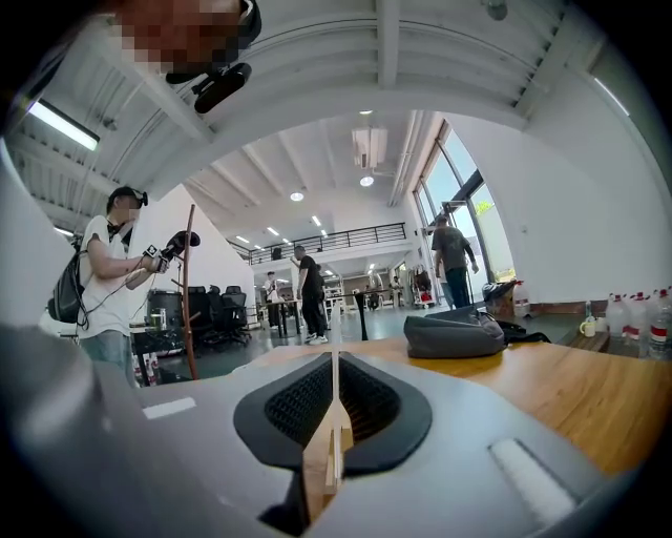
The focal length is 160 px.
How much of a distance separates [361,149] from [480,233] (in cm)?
364.3

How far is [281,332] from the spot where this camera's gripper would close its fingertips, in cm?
355.4

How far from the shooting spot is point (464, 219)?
2807mm

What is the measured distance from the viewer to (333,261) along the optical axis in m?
6.072

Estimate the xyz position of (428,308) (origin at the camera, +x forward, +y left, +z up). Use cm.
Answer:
(394.2, -251.0, -93.3)

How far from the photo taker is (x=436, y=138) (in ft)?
9.509

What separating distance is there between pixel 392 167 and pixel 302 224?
3.820 metres

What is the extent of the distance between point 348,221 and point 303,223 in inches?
67.14

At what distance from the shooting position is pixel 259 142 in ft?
10.705

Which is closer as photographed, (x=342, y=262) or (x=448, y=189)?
(x=448, y=189)

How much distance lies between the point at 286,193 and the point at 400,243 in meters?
4.725

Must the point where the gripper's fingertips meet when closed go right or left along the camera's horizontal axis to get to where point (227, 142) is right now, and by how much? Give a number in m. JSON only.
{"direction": "left", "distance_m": 1.112}

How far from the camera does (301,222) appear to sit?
5.899 metres

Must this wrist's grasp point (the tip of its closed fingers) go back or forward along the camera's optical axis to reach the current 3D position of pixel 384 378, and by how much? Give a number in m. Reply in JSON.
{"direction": "back", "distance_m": 0.043}

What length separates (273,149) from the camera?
11.812 feet

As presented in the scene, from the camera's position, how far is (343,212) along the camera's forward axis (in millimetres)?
5891

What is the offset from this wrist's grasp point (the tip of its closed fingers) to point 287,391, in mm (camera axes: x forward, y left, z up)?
(-49, 14, 3)

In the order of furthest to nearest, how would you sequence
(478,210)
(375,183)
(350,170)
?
(375,183), (350,170), (478,210)

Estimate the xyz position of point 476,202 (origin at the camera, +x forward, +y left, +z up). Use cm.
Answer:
(245.4, -282.6, 146.0)

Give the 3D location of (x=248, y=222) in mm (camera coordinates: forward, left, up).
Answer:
(5555, 3430, 2016)

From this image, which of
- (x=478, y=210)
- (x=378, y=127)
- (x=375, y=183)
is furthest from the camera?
(x=375, y=183)

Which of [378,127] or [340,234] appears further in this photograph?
[340,234]

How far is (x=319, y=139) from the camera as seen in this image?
3.498 m

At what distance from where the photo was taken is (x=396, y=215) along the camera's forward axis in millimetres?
5923

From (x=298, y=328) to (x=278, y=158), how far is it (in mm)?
4726

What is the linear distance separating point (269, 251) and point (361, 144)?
15.965 ft
